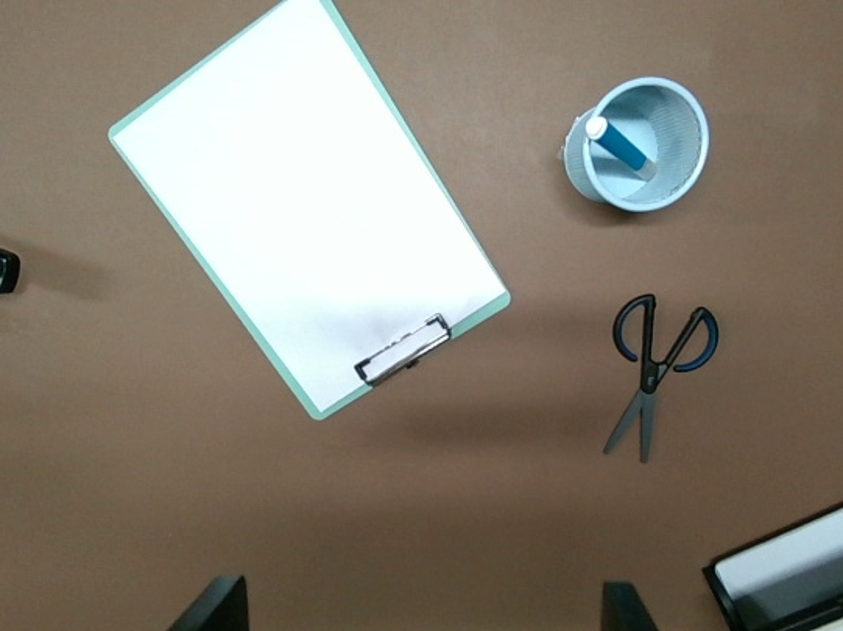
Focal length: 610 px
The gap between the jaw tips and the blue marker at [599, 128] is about 34.8 cm.
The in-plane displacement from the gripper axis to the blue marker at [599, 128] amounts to 10.1 cm to the right and 19.9 cm up.
